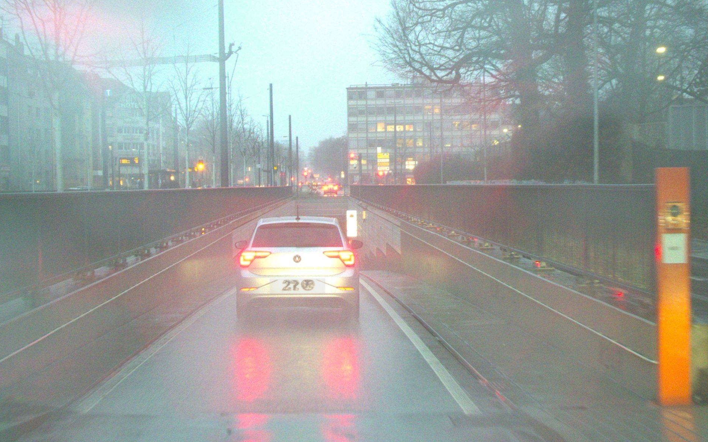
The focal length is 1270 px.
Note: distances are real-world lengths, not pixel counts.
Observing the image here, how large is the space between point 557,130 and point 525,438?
140 feet

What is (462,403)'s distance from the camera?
9.60 meters

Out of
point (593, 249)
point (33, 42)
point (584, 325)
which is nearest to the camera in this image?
point (584, 325)

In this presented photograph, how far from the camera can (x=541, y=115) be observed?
59.4 meters

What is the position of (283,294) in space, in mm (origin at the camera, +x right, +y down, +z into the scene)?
(-917, 940, 16432)

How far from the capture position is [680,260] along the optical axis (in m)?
8.54

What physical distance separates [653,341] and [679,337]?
2.54ft

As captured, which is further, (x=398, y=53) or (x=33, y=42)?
(x=398, y=53)

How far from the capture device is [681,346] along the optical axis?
28.1 feet

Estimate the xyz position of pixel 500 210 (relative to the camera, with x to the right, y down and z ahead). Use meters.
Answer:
(2.23, -0.16, 19.46)

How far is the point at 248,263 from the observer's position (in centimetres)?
1645

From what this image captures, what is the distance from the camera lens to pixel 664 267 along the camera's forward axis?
9.85m

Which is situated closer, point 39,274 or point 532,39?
point 39,274

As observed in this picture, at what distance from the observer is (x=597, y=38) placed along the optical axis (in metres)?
66.8

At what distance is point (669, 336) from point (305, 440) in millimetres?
8512

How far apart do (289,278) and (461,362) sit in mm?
4384

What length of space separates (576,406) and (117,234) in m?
8.60

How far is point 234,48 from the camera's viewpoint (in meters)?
56.8

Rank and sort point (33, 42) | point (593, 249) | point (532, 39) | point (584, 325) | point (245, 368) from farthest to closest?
point (532, 39)
point (33, 42)
point (245, 368)
point (593, 249)
point (584, 325)

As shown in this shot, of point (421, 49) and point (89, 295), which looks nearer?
point (89, 295)

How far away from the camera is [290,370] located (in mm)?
16418

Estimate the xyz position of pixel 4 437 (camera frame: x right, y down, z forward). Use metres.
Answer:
(-2.05, 1.26, 7.47)

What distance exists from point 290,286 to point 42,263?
4.80 meters
